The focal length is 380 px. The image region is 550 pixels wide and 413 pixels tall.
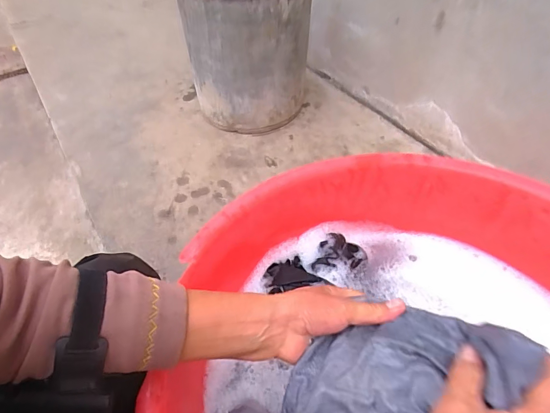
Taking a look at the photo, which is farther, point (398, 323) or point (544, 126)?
point (544, 126)

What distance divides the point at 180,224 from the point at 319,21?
681mm

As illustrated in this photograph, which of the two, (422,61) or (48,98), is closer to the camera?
(422,61)

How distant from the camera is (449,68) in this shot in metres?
0.782

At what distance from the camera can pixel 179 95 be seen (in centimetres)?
106.0

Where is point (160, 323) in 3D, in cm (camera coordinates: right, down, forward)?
(-9.1, 9.2, 29.2)

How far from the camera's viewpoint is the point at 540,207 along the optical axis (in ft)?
1.772

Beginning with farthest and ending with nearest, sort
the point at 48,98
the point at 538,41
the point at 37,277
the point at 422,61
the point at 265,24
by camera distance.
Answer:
the point at 48,98 → the point at 422,61 → the point at 265,24 → the point at 538,41 → the point at 37,277

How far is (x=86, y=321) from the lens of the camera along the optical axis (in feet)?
1.125

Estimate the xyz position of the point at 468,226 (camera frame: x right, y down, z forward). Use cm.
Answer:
(27.9, 3.0, 60.1)

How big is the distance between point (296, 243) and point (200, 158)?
0.376 metres

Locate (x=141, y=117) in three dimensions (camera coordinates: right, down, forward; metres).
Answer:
(-0.359, -0.236, 0.988)

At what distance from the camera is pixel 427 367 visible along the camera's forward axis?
1.009 feet

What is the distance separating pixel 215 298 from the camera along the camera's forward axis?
32.4 cm

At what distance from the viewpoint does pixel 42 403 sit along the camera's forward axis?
0.916 feet

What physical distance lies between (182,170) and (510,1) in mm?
651

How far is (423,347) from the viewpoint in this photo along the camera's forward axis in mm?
320

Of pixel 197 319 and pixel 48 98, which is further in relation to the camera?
pixel 48 98

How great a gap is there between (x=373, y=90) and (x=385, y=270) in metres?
0.547

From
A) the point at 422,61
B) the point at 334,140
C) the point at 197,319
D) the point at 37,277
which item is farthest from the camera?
the point at 334,140

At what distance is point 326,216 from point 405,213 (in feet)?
0.392

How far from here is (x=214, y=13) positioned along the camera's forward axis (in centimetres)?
72.1

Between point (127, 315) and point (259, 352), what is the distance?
117 millimetres
